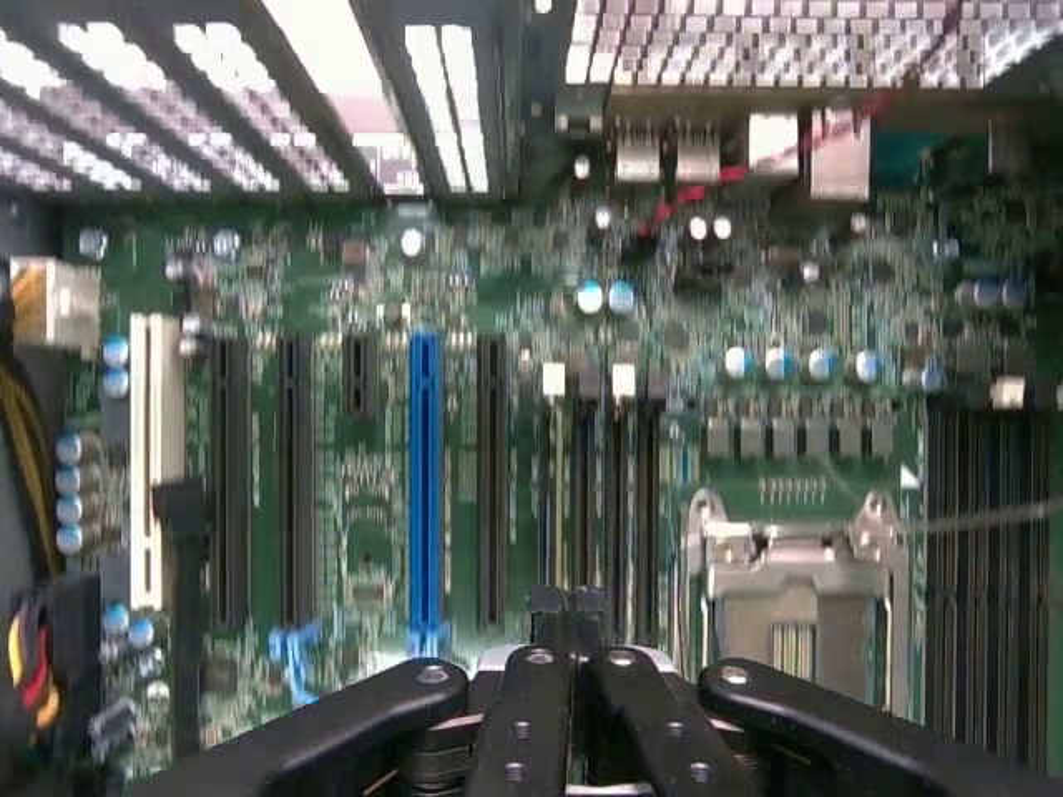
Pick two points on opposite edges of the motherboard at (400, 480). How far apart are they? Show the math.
Actual size ≈ 27.7 cm
Edges: (61, 496), (947, 455)
Size in the image = √((947 - 61)² + (496 - 455)²) = 887 px
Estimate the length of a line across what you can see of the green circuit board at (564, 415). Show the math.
Actual size ≈ 24.7 cm
Edges: (188, 474), (957, 355)
Size in the image = √((957 - 188)² + (474 - 355)²) = 778 px
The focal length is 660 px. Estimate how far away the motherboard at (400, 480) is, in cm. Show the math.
Depth = focal length · actual size / size in the image = 660 · 27.7 / 887 = 20.6 cm
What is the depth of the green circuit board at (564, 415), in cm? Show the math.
Depth = focal length · actual size / size in the image = 660 · 24.7 / 778 = 21.0 cm
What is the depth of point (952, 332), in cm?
20.9
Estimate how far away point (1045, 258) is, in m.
0.21
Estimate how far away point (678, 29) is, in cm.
14.4
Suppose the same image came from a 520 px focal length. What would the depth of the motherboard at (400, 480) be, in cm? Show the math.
Depth = focal length · actual size / size in the image = 520 · 27.7 / 887 = 16.2 cm
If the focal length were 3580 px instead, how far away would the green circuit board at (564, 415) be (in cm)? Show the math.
Depth = focal length · actual size / size in the image = 3580 · 24.7 / 778 = 113.7 cm
